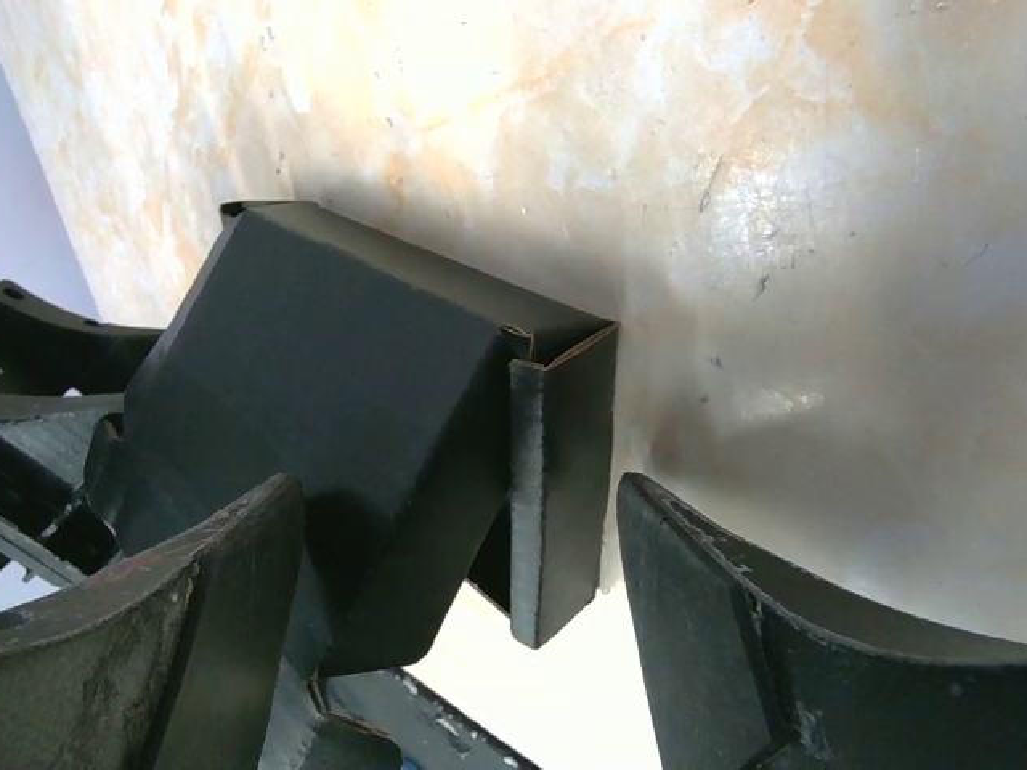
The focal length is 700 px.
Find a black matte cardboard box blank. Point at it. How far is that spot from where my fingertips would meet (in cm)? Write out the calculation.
Where the fingertips would meet: pixel (461, 485), depth ≈ 14.9 cm
Black matte cardboard box blank: pixel (411, 389), depth ≈ 14.7 cm
Ahead = object depth − fingertip depth = 14.7 − 14.9 = -0.2 cm
Right of the fingertips ≈ -1.1 cm
Down from the fingertips ≈ -2.1 cm
Total distance = √(ahead² + right² + down²) = √((-0.2)² + (-1.1)² + (-2.1)²) = 2.4 cm
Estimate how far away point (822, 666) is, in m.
0.063
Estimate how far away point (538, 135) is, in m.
0.144
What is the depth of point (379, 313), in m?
0.160
